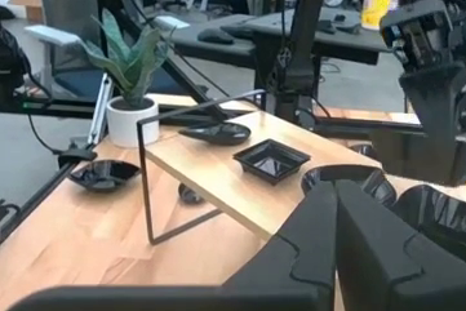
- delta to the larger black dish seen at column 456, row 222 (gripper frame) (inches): right by 5.1; down by 6.0; forward by 8.6
